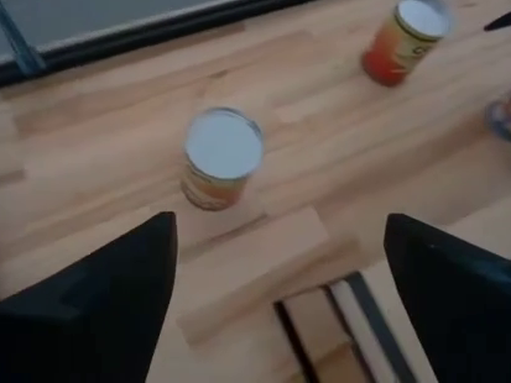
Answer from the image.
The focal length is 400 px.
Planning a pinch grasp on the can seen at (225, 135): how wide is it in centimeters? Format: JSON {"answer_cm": 6.1}
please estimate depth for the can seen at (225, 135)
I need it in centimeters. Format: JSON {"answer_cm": 34.4}
